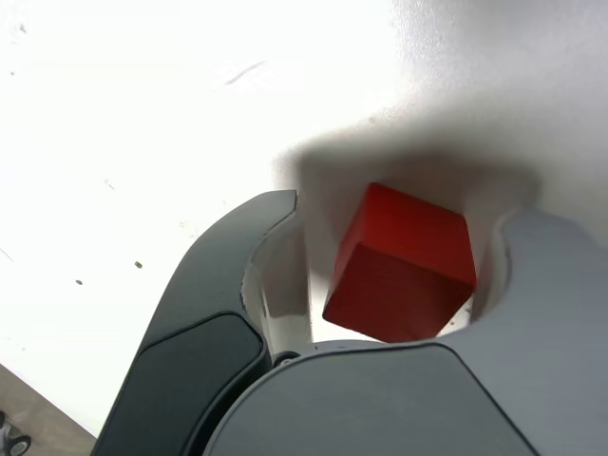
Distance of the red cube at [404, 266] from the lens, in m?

0.112m or so.

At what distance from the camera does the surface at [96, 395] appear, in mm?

About 344mm.

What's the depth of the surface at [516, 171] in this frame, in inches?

Roughly 5.1in.

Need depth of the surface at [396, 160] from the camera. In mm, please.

Its depth is about 138mm.

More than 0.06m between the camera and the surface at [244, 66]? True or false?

true

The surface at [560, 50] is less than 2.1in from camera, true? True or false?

false

